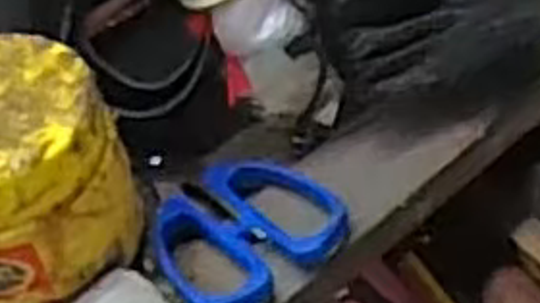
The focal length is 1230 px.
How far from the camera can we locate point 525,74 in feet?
2.022

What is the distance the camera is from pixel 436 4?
23.82 inches

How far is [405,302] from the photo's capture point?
0.656 meters

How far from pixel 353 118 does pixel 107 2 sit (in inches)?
6.28

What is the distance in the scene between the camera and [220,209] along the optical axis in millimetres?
590

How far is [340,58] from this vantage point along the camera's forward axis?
575 millimetres

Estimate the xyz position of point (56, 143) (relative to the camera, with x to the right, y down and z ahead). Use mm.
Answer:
(-86, -3, 511)

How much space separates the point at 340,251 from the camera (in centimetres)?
56.7

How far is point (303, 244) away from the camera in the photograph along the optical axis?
55.6cm

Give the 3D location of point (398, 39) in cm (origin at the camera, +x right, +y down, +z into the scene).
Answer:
(6.0, -5.3, 57.9)

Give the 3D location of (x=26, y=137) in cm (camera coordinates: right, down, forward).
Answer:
(-9.8, -0.5, 51.4)

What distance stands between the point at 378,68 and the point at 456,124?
0.051 m

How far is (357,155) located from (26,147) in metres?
0.169

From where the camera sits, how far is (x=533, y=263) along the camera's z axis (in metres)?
0.622

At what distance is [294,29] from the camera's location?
56.4 cm
